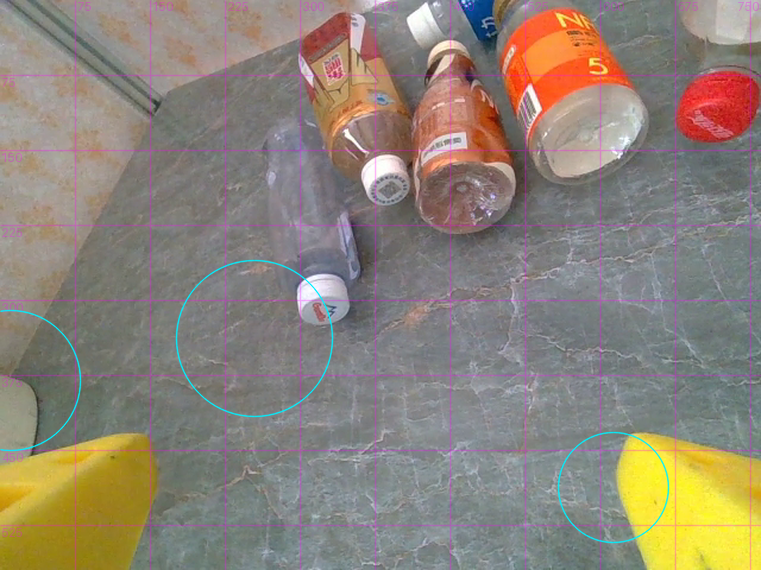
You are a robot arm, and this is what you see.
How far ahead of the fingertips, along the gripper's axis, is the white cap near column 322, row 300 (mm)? 180 millimetres.
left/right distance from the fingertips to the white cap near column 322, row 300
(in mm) Left by 38 millimetres.
